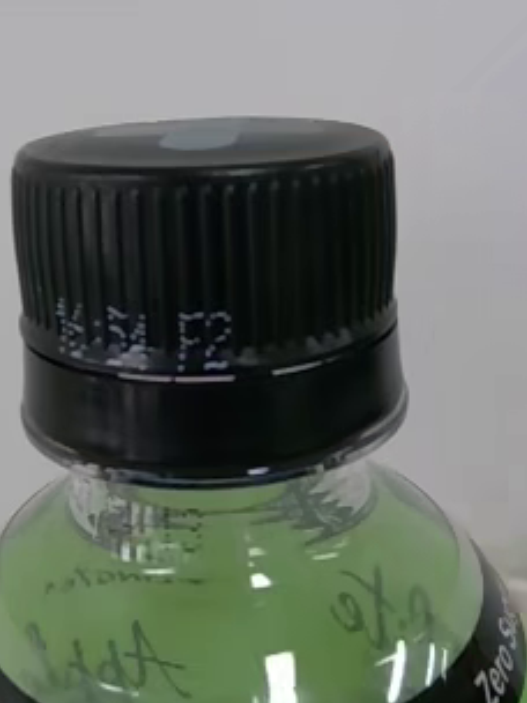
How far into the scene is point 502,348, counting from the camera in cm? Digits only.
39.3

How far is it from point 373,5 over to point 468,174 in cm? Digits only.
7.5

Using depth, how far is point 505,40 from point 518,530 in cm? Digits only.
22.3

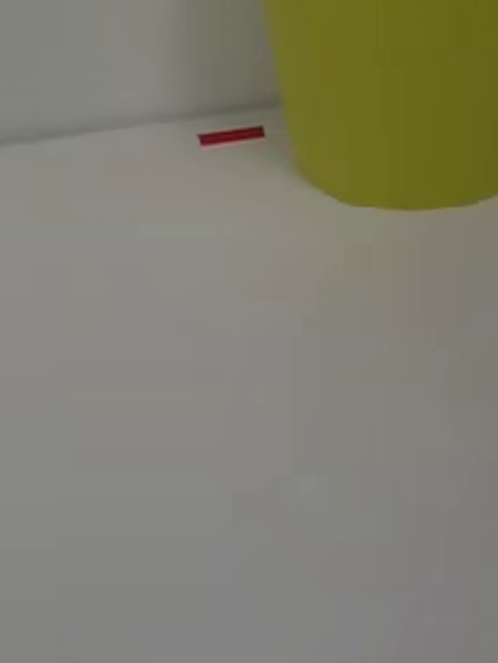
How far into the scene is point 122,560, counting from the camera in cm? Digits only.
33.1

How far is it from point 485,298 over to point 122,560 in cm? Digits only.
20.7

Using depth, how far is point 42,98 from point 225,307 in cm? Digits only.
26.7

